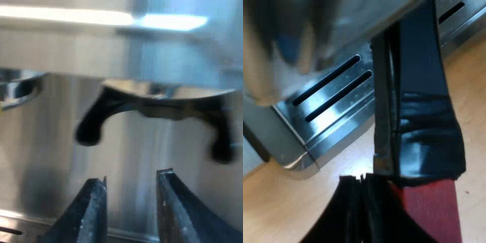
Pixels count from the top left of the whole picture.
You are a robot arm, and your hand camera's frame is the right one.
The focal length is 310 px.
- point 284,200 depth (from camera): 27 centimetres.
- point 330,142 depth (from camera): 23 centimetres.
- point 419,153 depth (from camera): 10 centimetres.
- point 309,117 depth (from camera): 23 centimetres.
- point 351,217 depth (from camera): 8 centimetres.
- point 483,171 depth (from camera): 32 centimetres.
